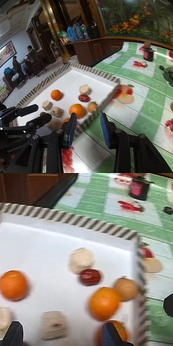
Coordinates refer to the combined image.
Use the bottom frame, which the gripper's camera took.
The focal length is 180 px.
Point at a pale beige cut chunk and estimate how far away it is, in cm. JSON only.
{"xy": [53, 328], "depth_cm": 14.9}
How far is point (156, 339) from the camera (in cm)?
17.0
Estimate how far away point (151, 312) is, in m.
0.20
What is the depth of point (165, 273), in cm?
23.8
